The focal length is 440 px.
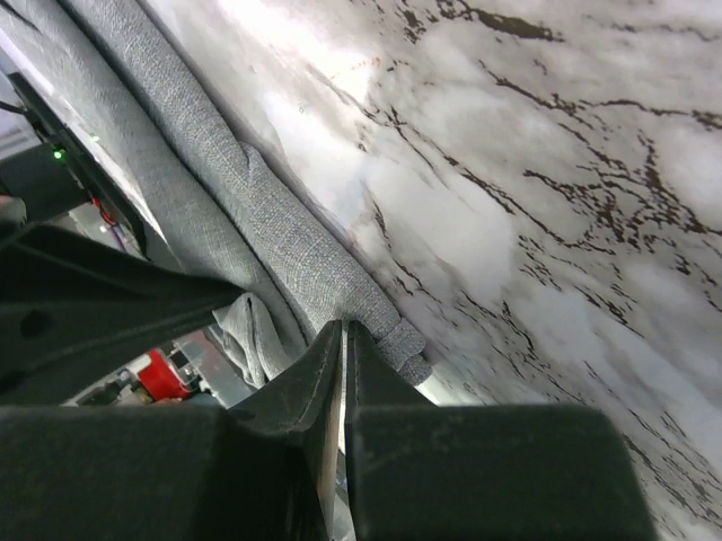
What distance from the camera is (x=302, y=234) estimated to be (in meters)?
0.139

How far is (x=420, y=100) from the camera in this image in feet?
0.271

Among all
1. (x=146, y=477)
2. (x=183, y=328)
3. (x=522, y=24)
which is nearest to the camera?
(x=146, y=477)

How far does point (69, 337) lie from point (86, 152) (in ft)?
1.044

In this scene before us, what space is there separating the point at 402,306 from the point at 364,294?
0.038 ft

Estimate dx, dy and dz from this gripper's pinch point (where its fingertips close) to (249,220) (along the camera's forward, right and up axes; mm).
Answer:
(4, -33, 38)

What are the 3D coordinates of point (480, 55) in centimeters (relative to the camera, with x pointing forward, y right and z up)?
(6.9, 1.8, 3.4)

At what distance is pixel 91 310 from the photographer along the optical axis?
0.139m

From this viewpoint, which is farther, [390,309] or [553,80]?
[390,309]

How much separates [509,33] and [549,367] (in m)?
0.070

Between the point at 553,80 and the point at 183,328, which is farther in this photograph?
the point at 183,328

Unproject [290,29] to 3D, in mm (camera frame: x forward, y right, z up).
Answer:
(97, -16, 54)

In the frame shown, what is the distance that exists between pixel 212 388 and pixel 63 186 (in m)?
0.486

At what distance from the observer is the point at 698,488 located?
0.088m

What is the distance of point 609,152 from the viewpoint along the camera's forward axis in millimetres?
63

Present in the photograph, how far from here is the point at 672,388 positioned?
78 millimetres

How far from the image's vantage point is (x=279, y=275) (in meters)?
0.160

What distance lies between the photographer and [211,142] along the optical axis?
0.146 metres

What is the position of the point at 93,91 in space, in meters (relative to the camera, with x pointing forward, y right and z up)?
(0.160, -0.099, 0.066)

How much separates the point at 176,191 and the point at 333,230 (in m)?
0.073

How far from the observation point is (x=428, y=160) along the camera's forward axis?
0.090 metres

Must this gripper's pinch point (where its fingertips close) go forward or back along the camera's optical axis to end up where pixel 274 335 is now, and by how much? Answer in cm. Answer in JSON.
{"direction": "forward", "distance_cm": 4.0}

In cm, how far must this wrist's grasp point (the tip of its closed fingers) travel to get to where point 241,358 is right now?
7.4

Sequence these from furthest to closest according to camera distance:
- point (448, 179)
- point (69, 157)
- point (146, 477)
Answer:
point (69, 157)
point (448, 179)
point (146, 477)

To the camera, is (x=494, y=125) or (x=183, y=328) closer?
(x=494, y=125)

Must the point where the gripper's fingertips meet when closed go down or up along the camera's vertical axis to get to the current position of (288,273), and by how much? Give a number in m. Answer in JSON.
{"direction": "up", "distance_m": 0.019}
